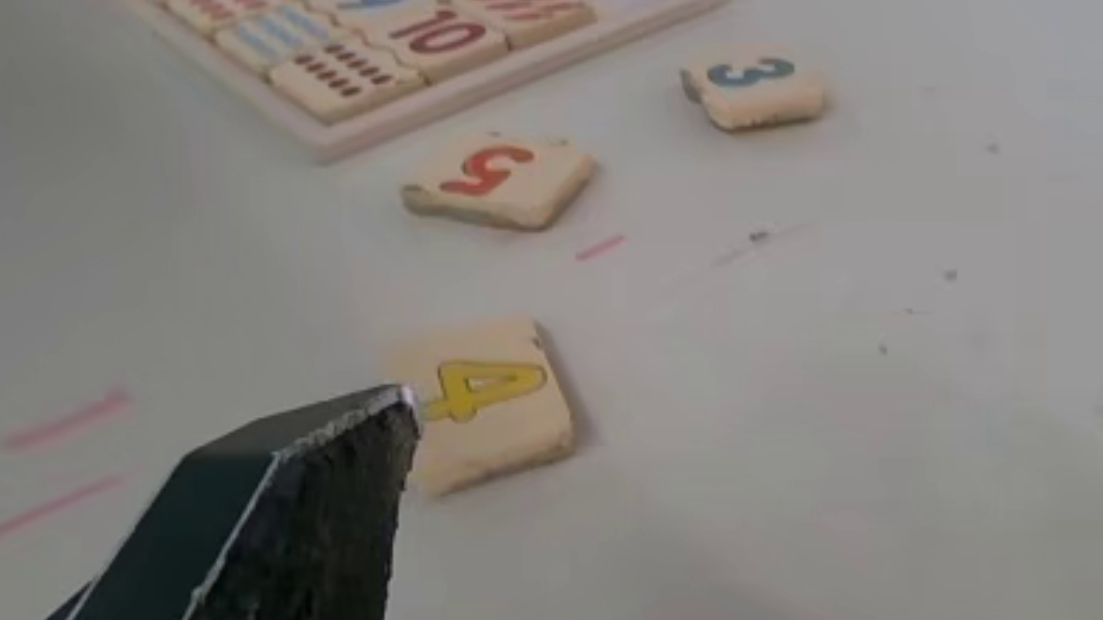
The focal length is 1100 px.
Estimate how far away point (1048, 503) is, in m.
0.156
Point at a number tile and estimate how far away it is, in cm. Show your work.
Pixel: (747, 88)
Endpoints: (690, 98), (817, 76)
Size in the image = sqrt((817 - 690)^2 + (98 - 76)^2) = 129 px
True size ≈ 3.0 cm
Depth = focal length * true size / size in the image = 1100 * 3.0 / 129 = 25.6 cm
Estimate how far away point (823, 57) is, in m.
0.276
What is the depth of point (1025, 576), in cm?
14.6
